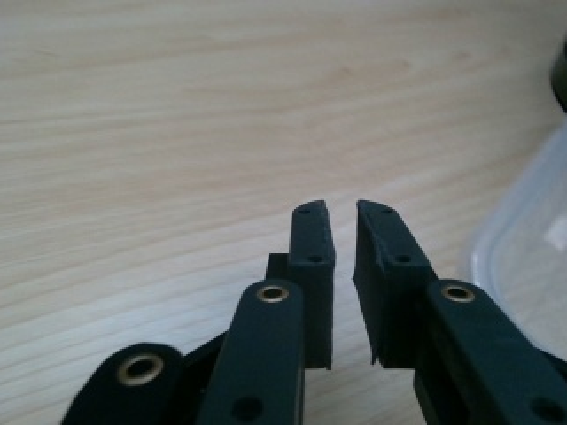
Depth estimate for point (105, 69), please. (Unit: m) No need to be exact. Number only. 0.23
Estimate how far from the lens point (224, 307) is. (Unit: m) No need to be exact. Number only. 0.14
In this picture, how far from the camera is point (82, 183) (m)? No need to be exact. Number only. 0.17
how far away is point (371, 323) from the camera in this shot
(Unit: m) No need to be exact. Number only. 0.09
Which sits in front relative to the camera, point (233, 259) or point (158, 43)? point (233, 259)
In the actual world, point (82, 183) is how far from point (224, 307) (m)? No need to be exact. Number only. 0.09
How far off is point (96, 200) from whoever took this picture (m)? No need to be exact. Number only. 0.17
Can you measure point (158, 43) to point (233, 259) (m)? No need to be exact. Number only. 0.18
